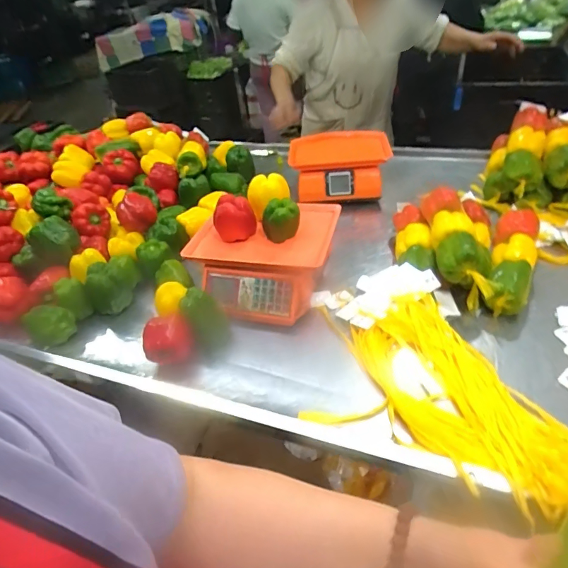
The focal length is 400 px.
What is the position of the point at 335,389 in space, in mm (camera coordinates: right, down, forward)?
(87, 177, 670)

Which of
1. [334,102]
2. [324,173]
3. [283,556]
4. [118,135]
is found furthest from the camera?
[334,102]

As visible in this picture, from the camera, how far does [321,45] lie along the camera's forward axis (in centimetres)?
140.7

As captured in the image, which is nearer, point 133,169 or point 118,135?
point 133,169

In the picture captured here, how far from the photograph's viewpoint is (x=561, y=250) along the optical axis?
865 mm

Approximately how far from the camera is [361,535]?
30.7 cm

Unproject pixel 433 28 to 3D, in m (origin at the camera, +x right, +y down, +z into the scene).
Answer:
(0.535, -0.914, 1.430)

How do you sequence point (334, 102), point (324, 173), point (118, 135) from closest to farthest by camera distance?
point (324, 173) < point (118, 135) < point (334, 102)

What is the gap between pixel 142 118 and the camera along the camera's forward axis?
131.1 centimetres

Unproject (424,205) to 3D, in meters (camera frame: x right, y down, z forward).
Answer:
(0.318, -0.179, 0.906)

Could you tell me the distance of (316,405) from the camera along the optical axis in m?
0.649

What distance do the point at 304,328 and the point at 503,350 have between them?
0.360 meters

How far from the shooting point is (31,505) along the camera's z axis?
186mm

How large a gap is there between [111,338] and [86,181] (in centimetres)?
51.6

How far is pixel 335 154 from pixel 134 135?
26.05 inches

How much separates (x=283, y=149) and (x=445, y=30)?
2.409ft

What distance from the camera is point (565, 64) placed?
1546 mm

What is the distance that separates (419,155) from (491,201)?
1.232 ft

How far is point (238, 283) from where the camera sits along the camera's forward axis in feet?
2.660

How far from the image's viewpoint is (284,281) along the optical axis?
0.774 m

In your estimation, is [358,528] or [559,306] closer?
[358,528]

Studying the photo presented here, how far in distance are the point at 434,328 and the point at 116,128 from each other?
119.9 centimetres
